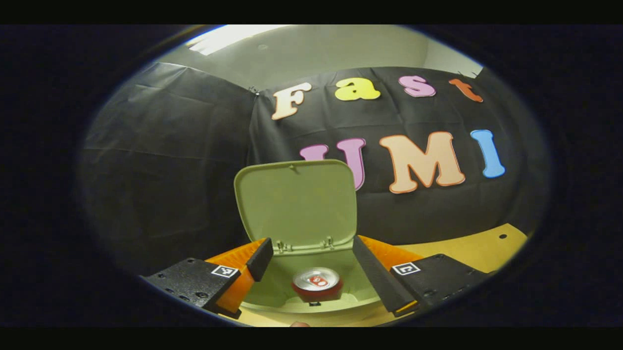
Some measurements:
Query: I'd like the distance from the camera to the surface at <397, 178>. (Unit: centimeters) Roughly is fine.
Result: Around 56 cm.
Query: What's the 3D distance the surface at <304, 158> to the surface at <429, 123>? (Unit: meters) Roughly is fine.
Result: Around 0.62 m.
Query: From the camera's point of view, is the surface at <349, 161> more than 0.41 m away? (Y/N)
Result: Y.
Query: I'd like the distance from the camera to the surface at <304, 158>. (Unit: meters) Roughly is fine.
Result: Around 0.74 m.
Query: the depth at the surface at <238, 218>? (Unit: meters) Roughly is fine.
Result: Around 0.73 m.
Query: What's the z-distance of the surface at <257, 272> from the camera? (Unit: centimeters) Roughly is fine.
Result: Around 9 cm.
